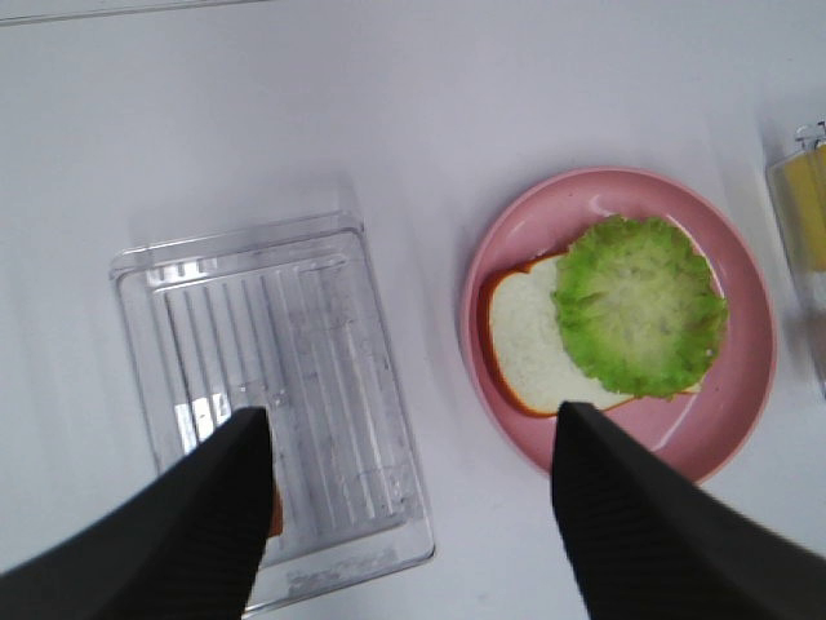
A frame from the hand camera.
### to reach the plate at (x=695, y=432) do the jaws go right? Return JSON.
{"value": true}

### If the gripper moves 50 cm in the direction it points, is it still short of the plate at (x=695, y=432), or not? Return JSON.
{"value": false}

